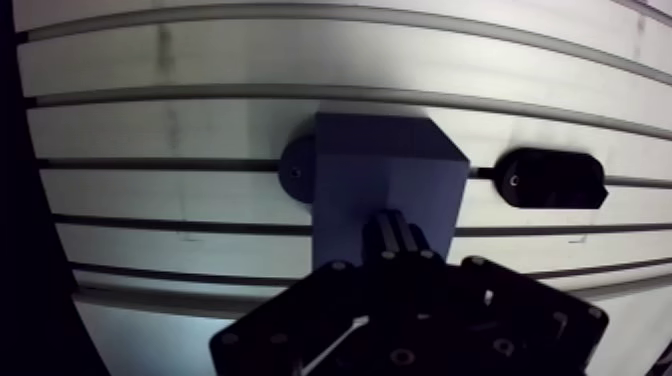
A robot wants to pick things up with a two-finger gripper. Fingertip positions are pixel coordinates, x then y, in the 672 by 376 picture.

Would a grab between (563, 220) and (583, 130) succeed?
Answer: Yes

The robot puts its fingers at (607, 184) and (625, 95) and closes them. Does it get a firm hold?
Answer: No

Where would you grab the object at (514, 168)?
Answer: [[538, 218], [571, 130]]

